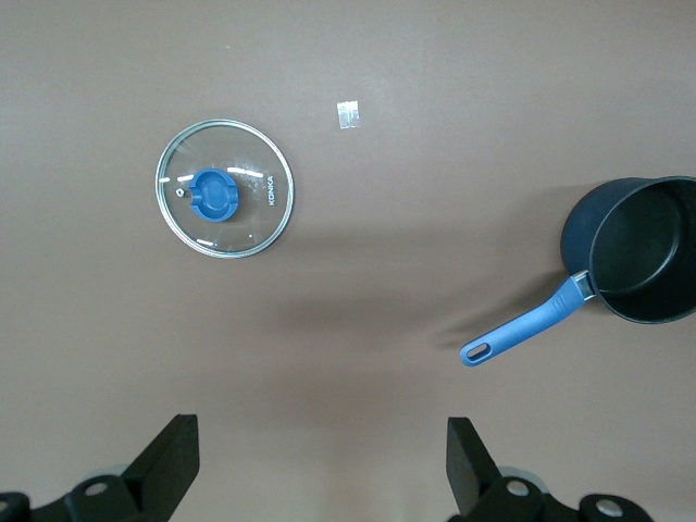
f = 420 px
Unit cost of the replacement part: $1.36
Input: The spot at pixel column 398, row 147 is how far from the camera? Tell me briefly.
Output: Somewhere near 51.8 cm.
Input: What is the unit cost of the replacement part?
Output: The replacement part costs $1.36 per unit.
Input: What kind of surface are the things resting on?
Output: A plain, smooth greyish-beige surface
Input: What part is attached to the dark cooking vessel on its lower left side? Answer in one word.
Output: Handle
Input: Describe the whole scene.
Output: A round glass lid with a blue knob lies on the left, and a dark blue pot with a lighter blue handle is at the right edge of the view. A small shiny clear piece, like tape or film, lies near the top. Two black gripper fingers reach in from the bottom corners.
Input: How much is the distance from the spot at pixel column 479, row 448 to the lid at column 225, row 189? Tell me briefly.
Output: That's roughly 42.6 cm.
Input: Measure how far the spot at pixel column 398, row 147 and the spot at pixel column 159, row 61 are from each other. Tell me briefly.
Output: Close to 30.2 cm.
